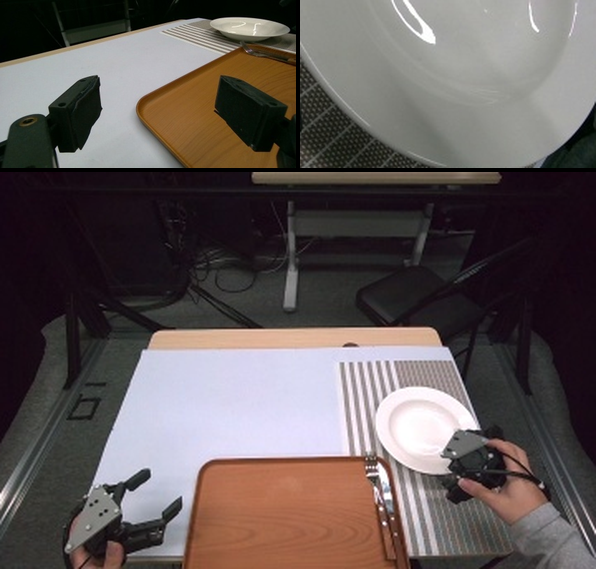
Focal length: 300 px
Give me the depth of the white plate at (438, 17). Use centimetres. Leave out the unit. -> 17
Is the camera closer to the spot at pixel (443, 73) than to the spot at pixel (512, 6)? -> Yes.
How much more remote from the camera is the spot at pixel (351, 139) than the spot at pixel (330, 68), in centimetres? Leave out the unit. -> 3
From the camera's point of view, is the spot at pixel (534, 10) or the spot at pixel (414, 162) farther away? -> spot at pixel (534, 10)
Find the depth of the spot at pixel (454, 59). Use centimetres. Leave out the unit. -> 17
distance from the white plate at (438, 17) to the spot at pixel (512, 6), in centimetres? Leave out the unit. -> 6
